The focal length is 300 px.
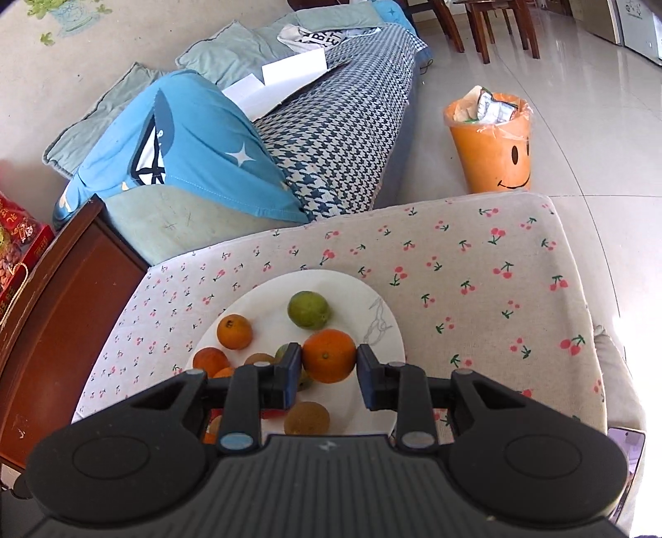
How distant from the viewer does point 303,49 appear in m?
1.18

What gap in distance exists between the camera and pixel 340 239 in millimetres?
297

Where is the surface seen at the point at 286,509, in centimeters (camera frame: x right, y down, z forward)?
(-0.6, 3.7, 3.9)

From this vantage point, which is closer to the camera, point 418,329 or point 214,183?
point 418,329

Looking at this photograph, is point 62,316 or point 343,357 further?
point 62,316

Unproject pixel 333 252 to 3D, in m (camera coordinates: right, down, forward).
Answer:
(0.007, -0.025, 0.291)

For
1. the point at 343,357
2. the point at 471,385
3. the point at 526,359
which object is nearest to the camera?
the point at 471,385

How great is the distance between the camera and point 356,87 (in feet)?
2.06

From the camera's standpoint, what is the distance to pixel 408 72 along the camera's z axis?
1037 millimetres

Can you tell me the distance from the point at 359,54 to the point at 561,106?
2.634ft

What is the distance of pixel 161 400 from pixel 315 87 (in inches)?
29.89

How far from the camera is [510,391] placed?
0.229ft

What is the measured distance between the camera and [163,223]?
1.297 feet

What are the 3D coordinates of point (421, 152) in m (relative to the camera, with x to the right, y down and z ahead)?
(0.324, -0.430, 0.952)

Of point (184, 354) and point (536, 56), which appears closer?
point (184, 354)

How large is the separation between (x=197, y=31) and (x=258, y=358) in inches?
55.43

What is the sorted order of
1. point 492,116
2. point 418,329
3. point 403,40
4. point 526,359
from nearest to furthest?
1. point 526,359
2. point 418,329
3. point 492,116
4. point 403,40

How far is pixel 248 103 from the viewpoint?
793 millimetres

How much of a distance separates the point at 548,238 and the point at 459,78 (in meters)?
1.62

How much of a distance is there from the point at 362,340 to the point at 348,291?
0.142 ft

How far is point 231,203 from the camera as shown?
326 millimetres

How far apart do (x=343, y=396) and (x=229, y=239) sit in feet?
0.88

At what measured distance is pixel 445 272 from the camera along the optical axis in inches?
8.68
